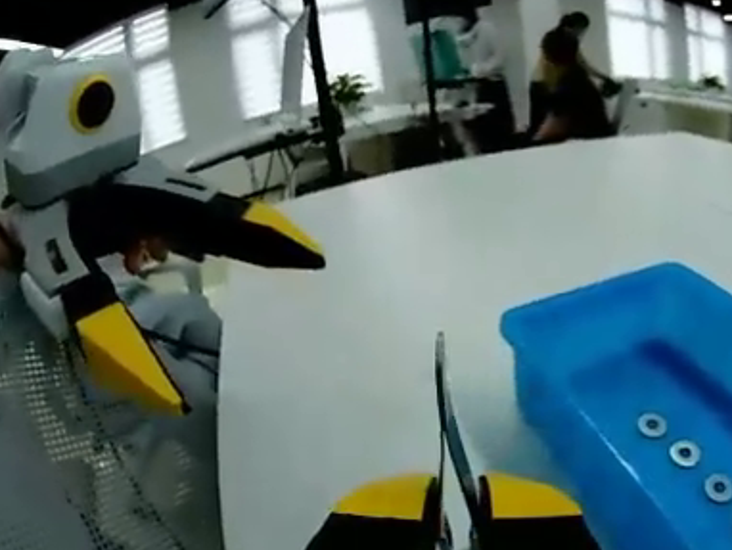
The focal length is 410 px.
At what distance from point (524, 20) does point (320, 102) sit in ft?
12.46

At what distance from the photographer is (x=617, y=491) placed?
0.10 meters

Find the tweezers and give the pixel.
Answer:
(443, 409)

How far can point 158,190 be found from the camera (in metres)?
0.18

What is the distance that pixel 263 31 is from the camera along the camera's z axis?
11.734 ft

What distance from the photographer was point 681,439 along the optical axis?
136 millimetres

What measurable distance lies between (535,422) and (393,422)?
0.07 m

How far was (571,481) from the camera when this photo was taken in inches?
5.56

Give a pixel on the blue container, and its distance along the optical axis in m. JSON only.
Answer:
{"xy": [591, 311], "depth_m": 0.184}

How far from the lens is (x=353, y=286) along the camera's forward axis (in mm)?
356

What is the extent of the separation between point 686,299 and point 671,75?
6111 millimetres

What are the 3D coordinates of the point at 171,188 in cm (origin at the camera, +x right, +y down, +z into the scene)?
(-10.1, -4.3, 18.8)

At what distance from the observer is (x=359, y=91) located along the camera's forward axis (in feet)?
9.68

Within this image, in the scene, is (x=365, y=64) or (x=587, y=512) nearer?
(x=587, y=512)

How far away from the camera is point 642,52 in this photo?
3781mm

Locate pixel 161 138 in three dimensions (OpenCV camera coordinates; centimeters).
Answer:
(-224.5, -140.5, 376.8)

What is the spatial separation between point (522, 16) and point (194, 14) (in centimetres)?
346.8

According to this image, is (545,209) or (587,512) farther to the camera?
(545,209)

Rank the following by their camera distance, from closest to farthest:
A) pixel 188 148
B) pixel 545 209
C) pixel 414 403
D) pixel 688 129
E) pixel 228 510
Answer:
1. pixel 228 510
2. pixel 414 403
3. pixel 545 209
4. pixel 688 129
5. pixel 188 148
